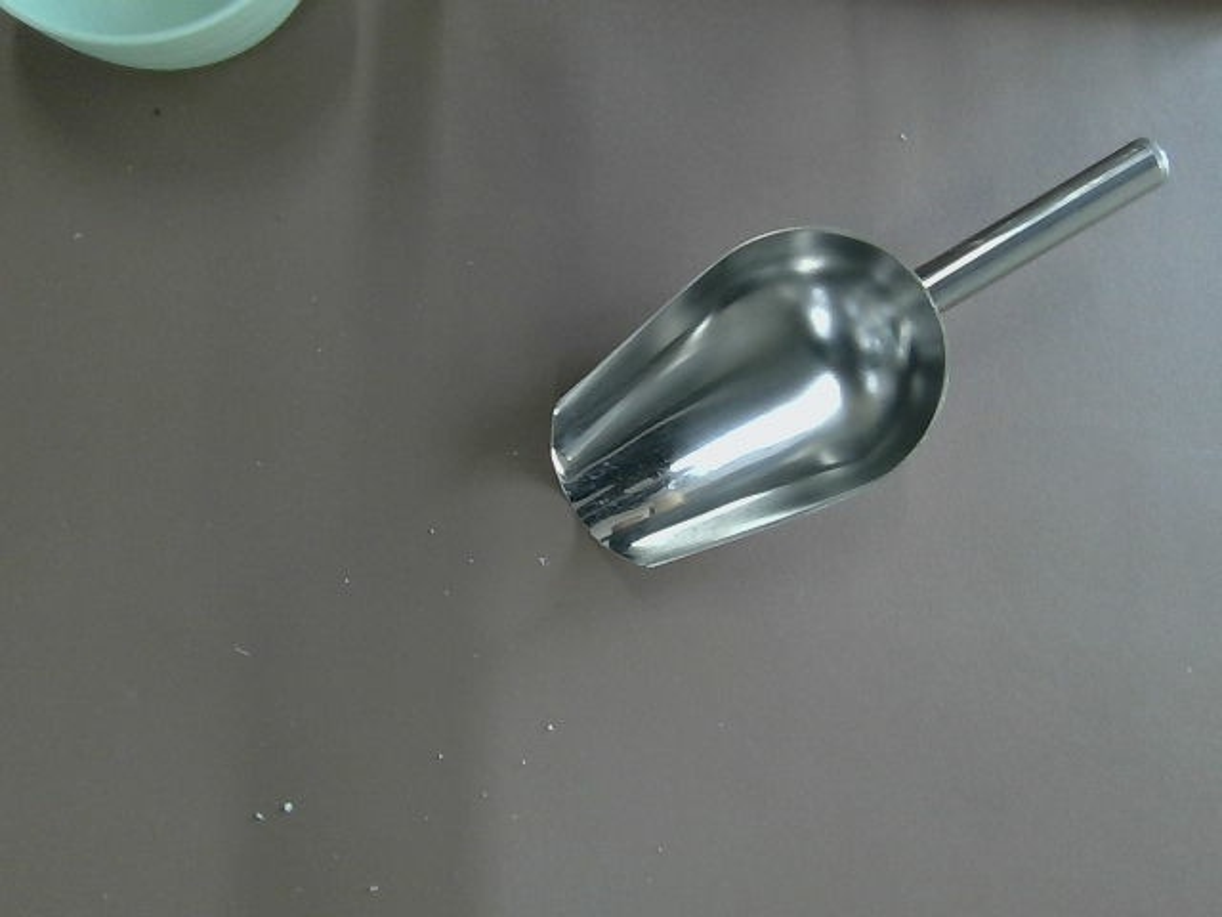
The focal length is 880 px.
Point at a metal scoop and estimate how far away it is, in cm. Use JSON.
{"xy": [783, 383], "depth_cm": 32.8}
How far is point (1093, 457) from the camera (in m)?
0.35
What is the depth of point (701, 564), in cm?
34.7
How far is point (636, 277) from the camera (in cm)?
35.5
